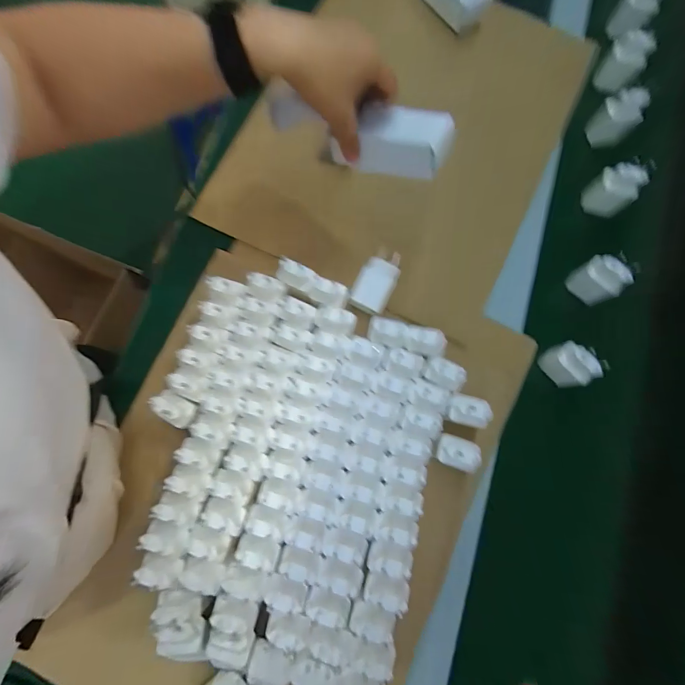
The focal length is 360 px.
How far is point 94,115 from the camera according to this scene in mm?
272

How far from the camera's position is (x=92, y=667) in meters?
0.369

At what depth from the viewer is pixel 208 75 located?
271 millimetres

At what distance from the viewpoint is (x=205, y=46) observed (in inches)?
10.21

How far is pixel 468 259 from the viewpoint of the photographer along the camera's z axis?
26.96 inches

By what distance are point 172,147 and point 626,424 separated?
932 mm

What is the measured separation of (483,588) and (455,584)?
33.9 centimetres

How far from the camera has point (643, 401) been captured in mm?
702

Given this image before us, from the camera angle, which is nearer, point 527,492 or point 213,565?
point 213,565

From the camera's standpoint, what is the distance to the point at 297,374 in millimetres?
385

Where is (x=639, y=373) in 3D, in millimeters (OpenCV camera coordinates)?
(583, 62, 707)

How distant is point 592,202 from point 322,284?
14.81 inches

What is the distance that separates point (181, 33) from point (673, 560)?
3.131ft

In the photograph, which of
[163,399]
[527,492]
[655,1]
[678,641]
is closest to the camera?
[163,399]

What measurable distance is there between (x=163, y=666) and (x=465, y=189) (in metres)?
0.744

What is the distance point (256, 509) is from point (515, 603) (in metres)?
0.564

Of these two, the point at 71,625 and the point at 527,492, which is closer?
the point at 71,625

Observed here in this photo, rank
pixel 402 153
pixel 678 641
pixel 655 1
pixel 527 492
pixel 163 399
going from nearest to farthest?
pixel 402 153, pixel 163 399, pixel 655 1, pixel 678 641, pixel 527 492

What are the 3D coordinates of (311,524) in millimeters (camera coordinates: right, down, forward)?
(-31, 182, 359)

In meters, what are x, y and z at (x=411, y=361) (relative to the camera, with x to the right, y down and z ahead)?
(0.074, 0.020, 0.382)

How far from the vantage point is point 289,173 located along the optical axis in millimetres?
445

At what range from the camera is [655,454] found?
67.7 centimetres

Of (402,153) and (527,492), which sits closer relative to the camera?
(402,153)
